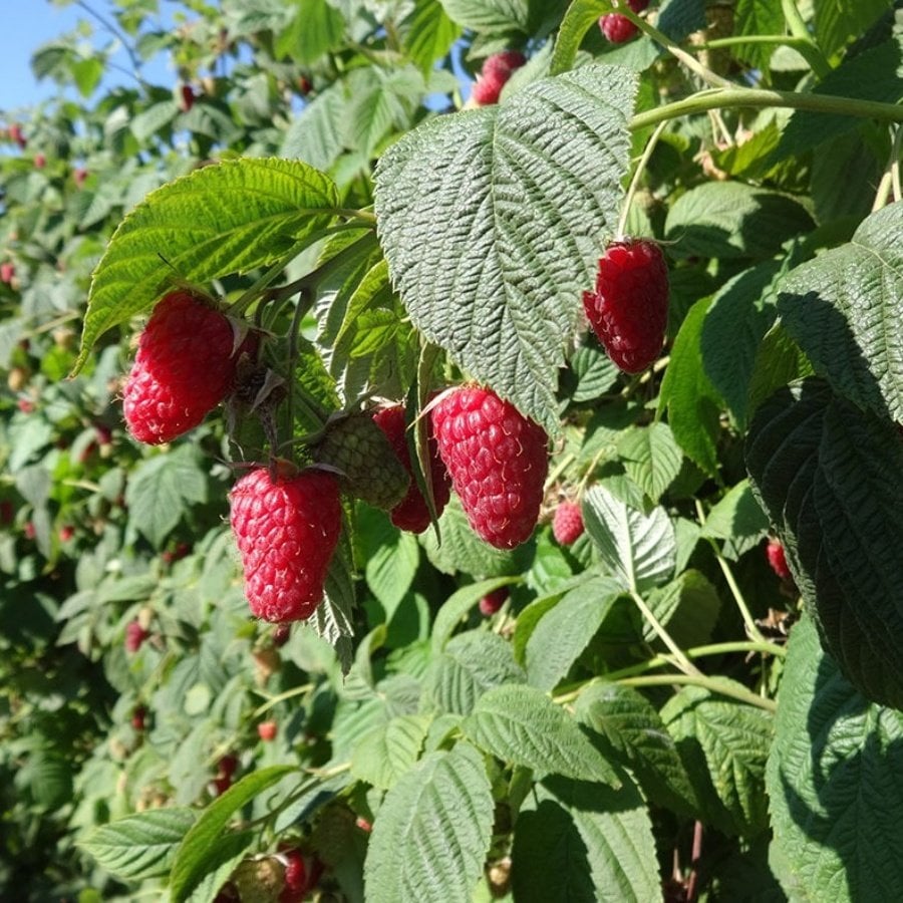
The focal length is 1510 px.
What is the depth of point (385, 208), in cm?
22.8
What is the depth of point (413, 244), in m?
0.223
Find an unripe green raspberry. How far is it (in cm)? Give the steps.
Position in the image: (363, 460)
Edges: (330, 420), (398, 502)
Span in pixels = sqrt((398 - 330)^2 + (502 - 420)^2) = 107 px
Actual span: about 1.8 cm
Depth = focal length * actual span / span in pixels = 1510 * 1.8 / 107 = 25.4 cm
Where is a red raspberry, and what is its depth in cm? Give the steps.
Position in the image: (493, 462)
Edges: (465, 387), (521, 542)
Span in pixels = sqrt((521 - 465)^2 + (542 - 387)^2) = 165 px
Actual span: about 2.9 cm
Depth = focal length * actual span / span in pixels = 1510 * 2.9 / 165 = 26.5 cm
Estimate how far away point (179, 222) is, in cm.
24.7
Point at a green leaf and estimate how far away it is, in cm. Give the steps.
Position in the image: (506, 225)
Edges: (467, 369), (548, 80)
Span in pixels = sqrt((548 - 467)^2 + (369 - 80)^2) = 300 px
Actual span: about 4.4 cm
Depth = focal length * actual span / span in pixels = 1510 * 4.4 / 300 = 22.1 cm
